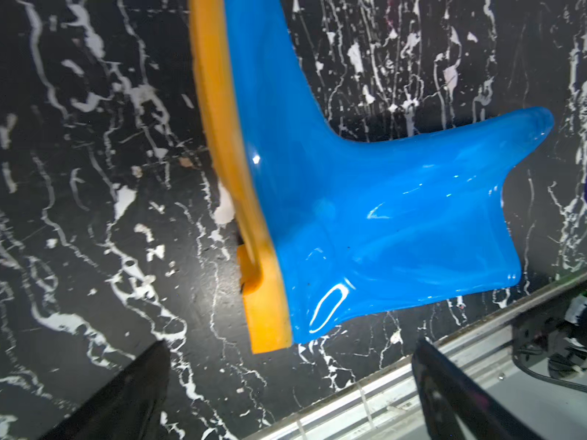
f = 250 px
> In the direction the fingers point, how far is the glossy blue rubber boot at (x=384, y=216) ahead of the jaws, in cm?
~12.7 centimeters
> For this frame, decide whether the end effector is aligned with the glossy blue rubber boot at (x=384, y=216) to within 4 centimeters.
no
